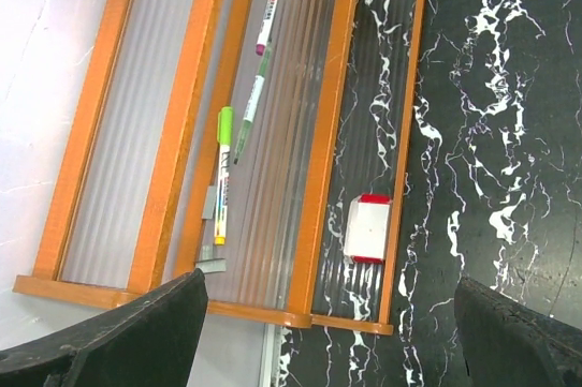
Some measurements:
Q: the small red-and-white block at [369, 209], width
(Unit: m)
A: approximately 0.047 m
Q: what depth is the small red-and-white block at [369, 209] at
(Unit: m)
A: approximately 0.495 m
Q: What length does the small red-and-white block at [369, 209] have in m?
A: approximately 0.080 m
